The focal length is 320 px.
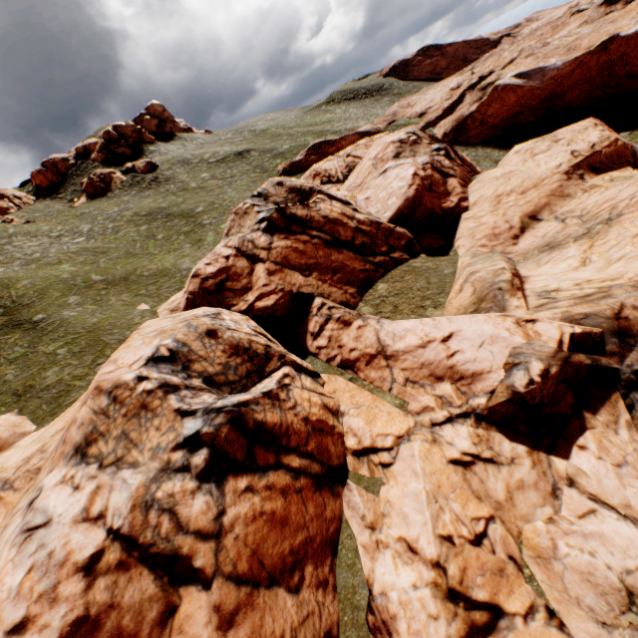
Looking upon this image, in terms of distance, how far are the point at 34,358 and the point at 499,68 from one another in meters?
62.1

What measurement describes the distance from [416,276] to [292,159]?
3742 centimetres

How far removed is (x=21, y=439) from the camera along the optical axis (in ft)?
56.9

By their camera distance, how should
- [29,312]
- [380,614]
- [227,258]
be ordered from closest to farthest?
[380,614] < [227,258] < [29,312]

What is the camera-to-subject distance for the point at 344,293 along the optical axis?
21062mm

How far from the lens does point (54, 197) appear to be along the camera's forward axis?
55.4 m

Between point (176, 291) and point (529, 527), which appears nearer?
point (529, 527)

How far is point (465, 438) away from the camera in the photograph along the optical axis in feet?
41.2

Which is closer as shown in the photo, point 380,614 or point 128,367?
point 380,614

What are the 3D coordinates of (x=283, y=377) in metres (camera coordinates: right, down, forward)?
(-1.52, 2.50, 13.69)

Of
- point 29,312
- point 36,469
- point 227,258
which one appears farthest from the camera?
point 29,312

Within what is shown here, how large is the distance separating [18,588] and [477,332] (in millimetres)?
16829

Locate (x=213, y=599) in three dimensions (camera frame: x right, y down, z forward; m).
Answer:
(-2.64, 7.03, 8.00)

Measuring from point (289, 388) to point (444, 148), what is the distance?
88.0ft

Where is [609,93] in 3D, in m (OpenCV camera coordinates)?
(33.90, -26.34, 37.22)

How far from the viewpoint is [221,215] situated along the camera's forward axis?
3719cm

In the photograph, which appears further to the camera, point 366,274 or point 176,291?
point 176,291

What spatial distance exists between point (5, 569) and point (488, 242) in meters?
26.5

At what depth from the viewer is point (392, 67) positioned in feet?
242

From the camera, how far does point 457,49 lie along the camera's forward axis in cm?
6975

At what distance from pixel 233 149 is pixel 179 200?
71.1 ft

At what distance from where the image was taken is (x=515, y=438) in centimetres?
1238

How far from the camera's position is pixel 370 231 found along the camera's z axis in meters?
23.5
